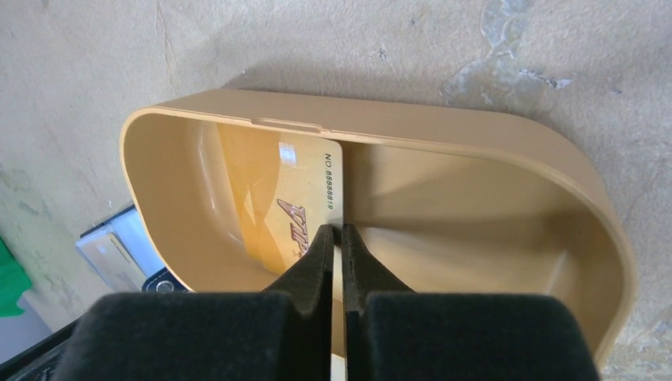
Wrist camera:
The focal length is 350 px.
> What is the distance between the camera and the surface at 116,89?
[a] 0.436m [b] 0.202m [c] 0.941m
[b]
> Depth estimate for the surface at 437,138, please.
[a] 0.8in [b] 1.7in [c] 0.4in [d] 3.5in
[d]
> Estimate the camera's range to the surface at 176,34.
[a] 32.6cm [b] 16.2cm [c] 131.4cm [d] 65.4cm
[b]
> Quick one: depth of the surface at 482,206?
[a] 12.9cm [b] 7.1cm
[a]
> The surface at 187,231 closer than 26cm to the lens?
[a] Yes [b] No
[a]
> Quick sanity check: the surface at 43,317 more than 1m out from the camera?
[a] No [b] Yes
[a]
